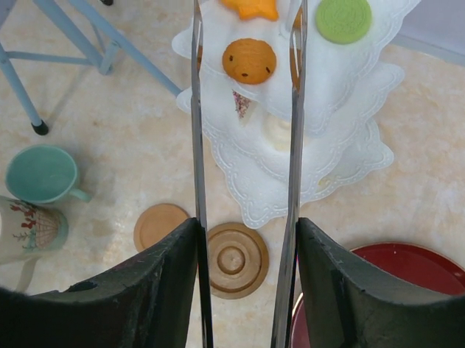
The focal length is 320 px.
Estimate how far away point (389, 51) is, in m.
0.536
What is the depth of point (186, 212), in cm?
48.9
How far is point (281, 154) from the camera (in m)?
0.363
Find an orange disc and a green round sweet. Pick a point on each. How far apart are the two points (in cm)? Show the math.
Orange disc: pixel (159, 220), depth ≈ 48.2 cm
Green round sweet: pixel (342, 15), depth ≈ 25.2 cm
Gap across the image ≈ 28.9 cm
Depth gap = 48.2 - 25.2 = 23.0 cm
Total distance = √(gap across the image² + depth gap²) = √(28.9² + 23.0²) = 36.9 cm
